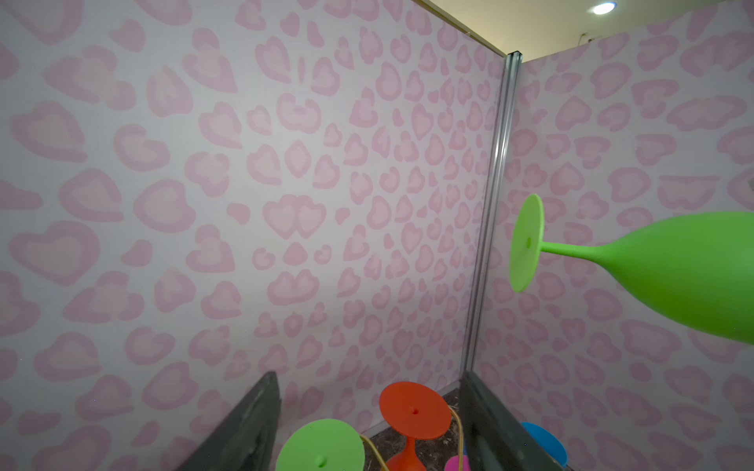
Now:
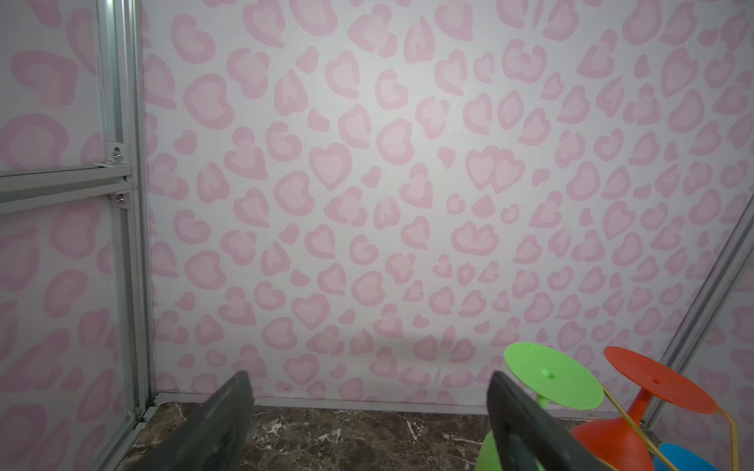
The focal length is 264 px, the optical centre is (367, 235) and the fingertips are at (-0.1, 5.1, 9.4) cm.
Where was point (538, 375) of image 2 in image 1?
[312, 468]
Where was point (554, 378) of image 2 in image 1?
[325, 465]
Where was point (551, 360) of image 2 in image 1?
[328, 441]
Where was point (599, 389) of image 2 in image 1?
[361, 457]
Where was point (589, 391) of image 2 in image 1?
[355, 464]
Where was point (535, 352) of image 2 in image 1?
[315, 435]
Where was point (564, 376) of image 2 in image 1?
[336, 456]
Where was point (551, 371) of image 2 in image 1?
[325, 456]
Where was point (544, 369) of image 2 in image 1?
[319, 455]
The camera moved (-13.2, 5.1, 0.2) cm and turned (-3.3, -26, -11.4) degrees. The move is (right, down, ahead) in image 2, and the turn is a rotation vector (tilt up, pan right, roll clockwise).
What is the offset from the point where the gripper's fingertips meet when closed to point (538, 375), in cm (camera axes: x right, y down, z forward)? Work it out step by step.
Same point in image 1: (312, 468)
Lens distortion: small
Without the rotation = (312, 468) rotated by (3.3, 26, 11.4) degrees = (392, 434)
Parallax in x = 392 − 538 = -146 px
Pixels from centre = 392 − 367 = 25 px
Depth = (focal length × move right − pixels from centre × move ahead) ÷ parallax = (264 × (-13.2) − 25 × 0.2) ÷ (-146) = (-3484.8 − 5) ÷ (-146) = -3489.8 ÷ (-146) = 23.9 cm
Right of the camera ≈ 15.6 cm
Down from the camera ≈ 11.8 cm
From the fingertips = (right, down, depth) − fingertips = (15.6, 11.8, 23.9) − (-0.1, 5.1, 9.4) = (15.7, 6.7, 14.5) cm
Between the fingers? no
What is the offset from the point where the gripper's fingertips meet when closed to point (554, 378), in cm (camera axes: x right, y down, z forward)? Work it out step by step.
Same point in image 1: (325, 465)
Lens distortion: small
Without the rotation = (325, 465) rotated by (3.3, 26, 11.4) degrees = (404, 438)
Parallax in x = 404 − 554 = -150 px
Pixels from centre = 404 − 367 = 37 px
Depth = (focal length × move right − pixels from centre × move ahead) ÷ parallax = (264 × (-13.2) − 37 × 0.2) ÷ (-150) = (-3484.8 − 7.4) ÷ (-150) = -3492.2 ÷ (-150) = 23.3 cm
Right of the camera ≈ 16.6 cm
Down from the camera ≈ 11.9 cm
From the fingertips = (right, down, depth) − fingertips = (16.6, 11.9, 23.3) − (-0.1, 5.1, 9.4) = (16.7, 6.8, 13.9) cm
Between the fingers? no
